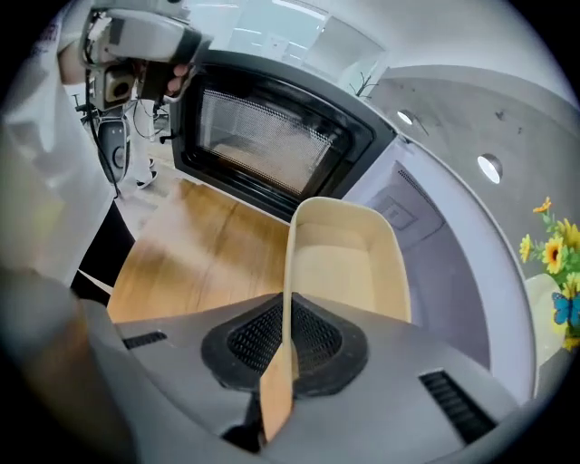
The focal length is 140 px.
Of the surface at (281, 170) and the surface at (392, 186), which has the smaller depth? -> The surface at (392, 186) is nearer the lens.
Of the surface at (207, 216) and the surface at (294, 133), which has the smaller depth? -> The surface at (294, 133) is nearer the lens.
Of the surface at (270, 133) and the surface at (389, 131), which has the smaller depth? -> The surface at (389, 131) is nearer the lens.
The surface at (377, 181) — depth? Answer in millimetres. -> Around 162 millimeters.
